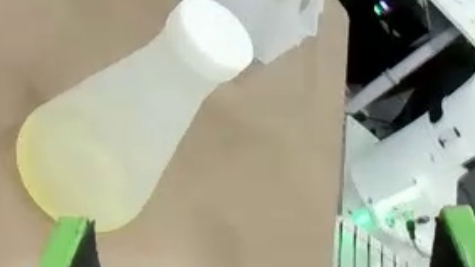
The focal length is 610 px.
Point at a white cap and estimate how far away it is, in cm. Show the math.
Location: (208, 37)
Edges: (177, 5), (241, 69)
Size in the image = √((241 − 177)² + (69 − 5)²) = 91 px
True size ≈ 4.9 cm
Distance = focal length × true size / size in the image = 610 × 4.9 / 91 = 32.8 cm
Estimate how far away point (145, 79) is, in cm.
33.5
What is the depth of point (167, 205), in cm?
45.8
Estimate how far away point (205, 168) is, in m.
0.517
